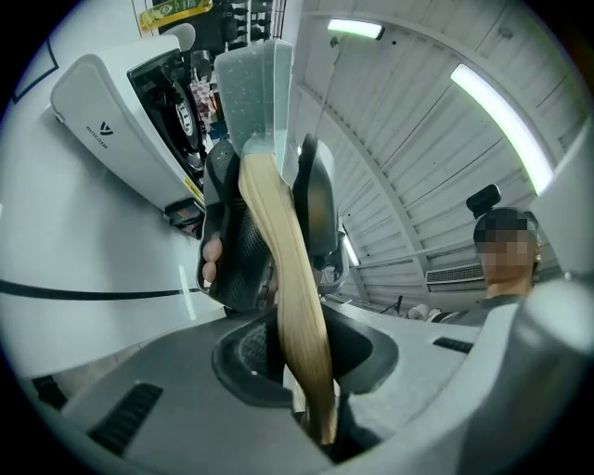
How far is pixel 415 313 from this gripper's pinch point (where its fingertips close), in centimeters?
170.1

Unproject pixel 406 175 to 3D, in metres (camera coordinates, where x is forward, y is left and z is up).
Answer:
(1.464, -1.401, 0.772)

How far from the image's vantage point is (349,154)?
90.46 inches

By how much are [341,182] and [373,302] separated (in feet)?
9.81

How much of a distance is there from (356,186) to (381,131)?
1098mm

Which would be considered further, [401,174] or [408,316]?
[401,174]

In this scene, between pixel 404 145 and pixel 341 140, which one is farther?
pixel 341 140

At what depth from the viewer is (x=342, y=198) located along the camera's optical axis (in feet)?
10.04

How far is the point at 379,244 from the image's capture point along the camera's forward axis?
2393 mm

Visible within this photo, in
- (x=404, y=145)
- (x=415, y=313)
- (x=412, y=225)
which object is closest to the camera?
(x=415, y=313)

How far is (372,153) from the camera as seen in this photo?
1835mm

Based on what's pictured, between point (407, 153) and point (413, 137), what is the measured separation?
20.9 cm

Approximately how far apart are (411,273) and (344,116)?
9.460 feet

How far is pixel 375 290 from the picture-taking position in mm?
2869

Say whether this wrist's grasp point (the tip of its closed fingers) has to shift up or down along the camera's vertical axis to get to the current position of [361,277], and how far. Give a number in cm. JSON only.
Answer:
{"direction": "down", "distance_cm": 103.0}

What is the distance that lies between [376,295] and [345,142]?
3322 mm

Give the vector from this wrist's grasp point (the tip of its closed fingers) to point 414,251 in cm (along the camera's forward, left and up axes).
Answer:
(143.5, -153.1, -16.5)

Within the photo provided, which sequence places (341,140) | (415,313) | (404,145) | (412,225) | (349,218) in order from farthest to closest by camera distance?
(349,218) > (341,140) > (412,225) > (404,145) > (415,313)

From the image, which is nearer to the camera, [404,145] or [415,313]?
[415,313]

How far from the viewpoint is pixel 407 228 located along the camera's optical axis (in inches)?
63.68

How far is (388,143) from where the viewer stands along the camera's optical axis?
1509mm

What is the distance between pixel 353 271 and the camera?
11.105 feet

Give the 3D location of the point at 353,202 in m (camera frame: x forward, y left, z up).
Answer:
(2.738, -1.127, 0.677)

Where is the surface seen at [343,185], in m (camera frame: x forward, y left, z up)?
(2.827, -0.973, 1.081)

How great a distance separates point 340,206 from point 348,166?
1.00 meters

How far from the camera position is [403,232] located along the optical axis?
1.66m
